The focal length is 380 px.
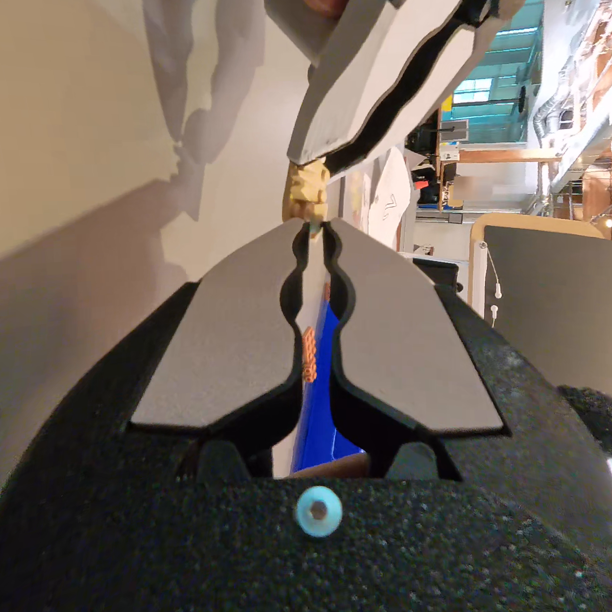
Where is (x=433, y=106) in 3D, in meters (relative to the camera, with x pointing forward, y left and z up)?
(0.158, -0.059, 0.092)

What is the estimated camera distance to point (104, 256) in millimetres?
122

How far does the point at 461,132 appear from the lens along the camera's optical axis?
12.687 feet

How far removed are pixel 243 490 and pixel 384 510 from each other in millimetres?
19

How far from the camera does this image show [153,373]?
0.076 metres

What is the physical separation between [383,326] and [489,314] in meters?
0.638

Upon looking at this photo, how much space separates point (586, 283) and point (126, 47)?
768 millimetres

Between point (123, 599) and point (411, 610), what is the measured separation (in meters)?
0.032

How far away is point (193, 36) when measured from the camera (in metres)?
0.142

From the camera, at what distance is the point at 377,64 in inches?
4.25

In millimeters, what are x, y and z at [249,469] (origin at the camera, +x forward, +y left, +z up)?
(220, 29, -84)

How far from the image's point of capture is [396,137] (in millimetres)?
151

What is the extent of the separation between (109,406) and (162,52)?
0.412 feet

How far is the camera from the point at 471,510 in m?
0.054

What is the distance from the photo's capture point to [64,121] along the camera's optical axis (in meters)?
0.102

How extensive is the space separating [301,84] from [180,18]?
12.7cm

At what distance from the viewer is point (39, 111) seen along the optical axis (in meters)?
0.095

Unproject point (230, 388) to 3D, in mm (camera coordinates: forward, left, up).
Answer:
(73, 13, -14)
